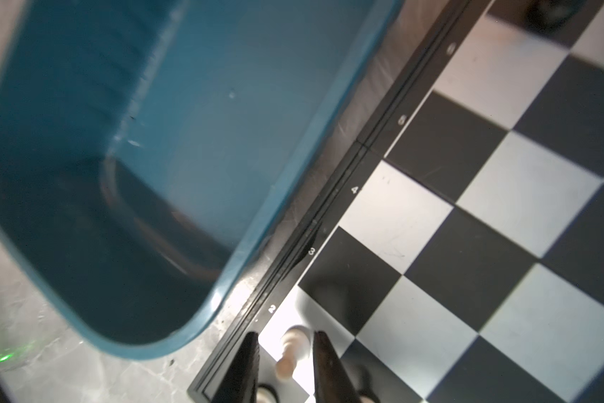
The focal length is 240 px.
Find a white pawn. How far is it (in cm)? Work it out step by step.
Pixel: (296, 345)
Edge pixels: (288, 379), (299, 327)
Apparent span = √((299 - 288)² + (379 - 327)²) = 53 px
Physical span ≈ 2.4 cm
Depth = focal length × physical span / apparent span = 240 × 2.4 / 53 = 10.9 cm
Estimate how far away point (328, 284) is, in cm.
11.8
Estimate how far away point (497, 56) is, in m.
0.104
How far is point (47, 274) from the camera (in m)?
0.111
